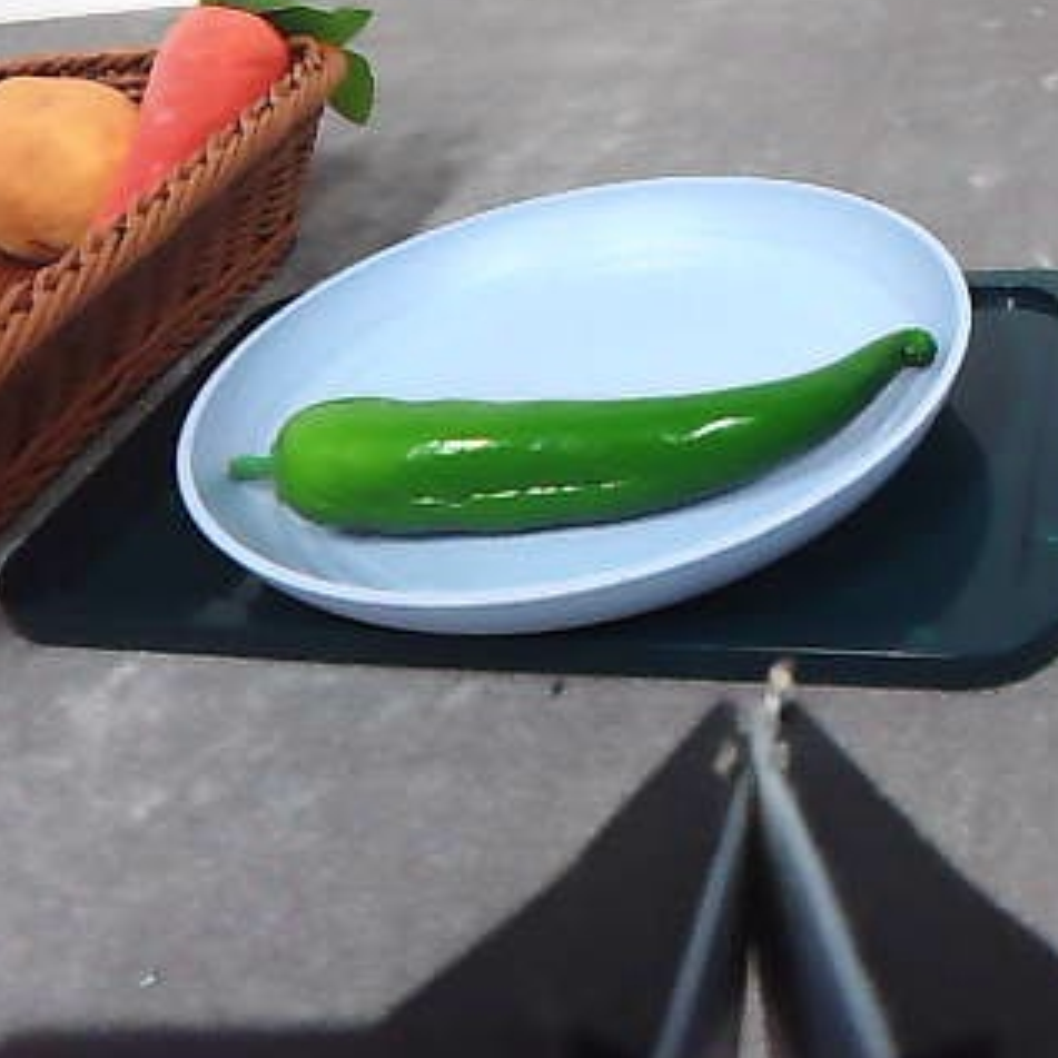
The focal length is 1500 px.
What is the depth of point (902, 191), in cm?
49.6
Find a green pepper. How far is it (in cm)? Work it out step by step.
Pixel: (412, 468)
Opposite edges: (276, 484), (859, 412)
Apparent size = √((859 − 276)² + (484 − 412)²) = 587 px
Physical size ≈ 13.7 cm
Depth = focal length × physical size / apparent size = 1500 × 13.7 / 587 = 35.0 cm
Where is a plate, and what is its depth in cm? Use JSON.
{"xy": [672, 285], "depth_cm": 43.6}
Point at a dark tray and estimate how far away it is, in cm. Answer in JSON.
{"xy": [952, 585], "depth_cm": 31.8}
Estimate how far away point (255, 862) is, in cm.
29.3
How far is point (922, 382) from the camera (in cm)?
36.0
